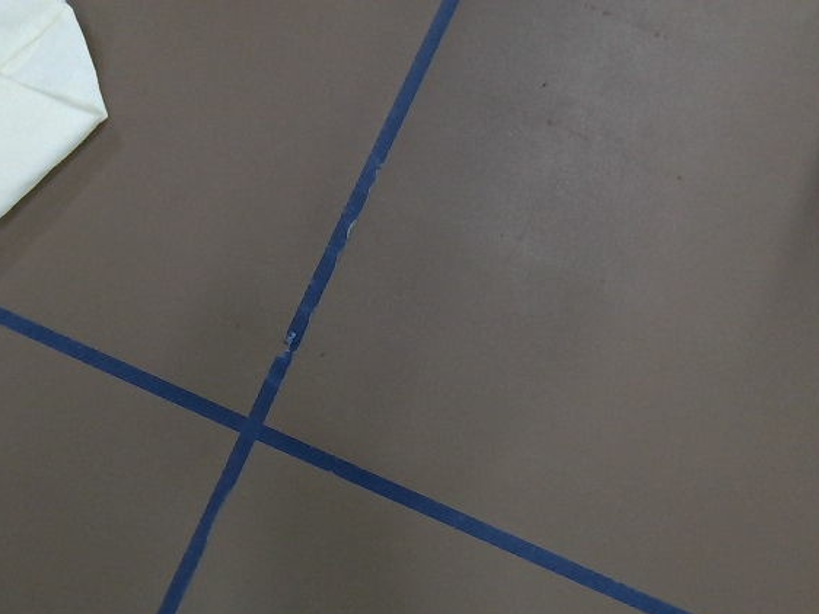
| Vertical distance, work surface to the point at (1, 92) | 0.000 metres |
